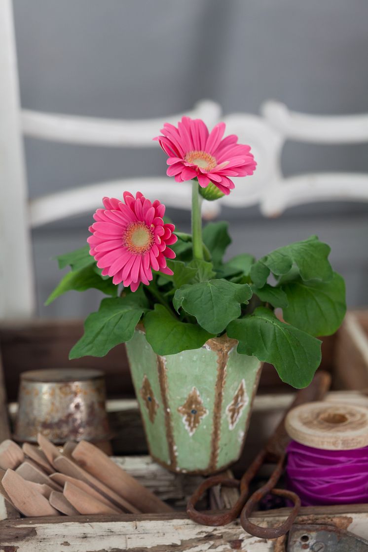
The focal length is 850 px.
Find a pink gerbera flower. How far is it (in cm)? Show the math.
Location: (204, 154)
Opposite edges: (156, 137), (252, 172)
Size in pixels = √((252 - 156)² + (172 - 137)²) = 102 px
Actual size ≈ 7.9 cm
Distance = focal length × actual size / size in pixels = 850 × 7.9 / 102 = 65.8 cm
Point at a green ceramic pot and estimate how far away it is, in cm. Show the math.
Location: (194, 403)
Opposite edges: (142, 330), (218, 470)
Size in pixels = √((218 - 142)² + (470 - 330)²) = 159 px
Actual size ≈ 13.3 cm
Distance = focal length × actual size / size in pixels = 850 × 13.3 / 159 = 71.1 cm
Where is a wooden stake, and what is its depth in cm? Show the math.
Location: (117, 478)
Opposite edges: (76, 448), (172, 510)
Size in pixels = √((172 - 76)² + (510 - 448)²) = 114 px
Actual size ≈ 9.6 cm
Distance = focal length × actual size / size in pixels = 850 × 9.6 / 114 = 71.6 cm
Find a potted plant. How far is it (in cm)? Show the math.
Location: (199, 307)
Opposite edges: (171, 125), (227, 464)
Size in pixels = √((227 - 171)² + (464 - 125)²) = 344 px
Actual size ≈ 27.7 cm
Distance = focal length × actual size / size in pixels = 850 × 27.7 / 344 = 68.4 cm
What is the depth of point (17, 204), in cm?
100.5
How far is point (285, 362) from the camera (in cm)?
64.4
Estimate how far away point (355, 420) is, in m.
0.718
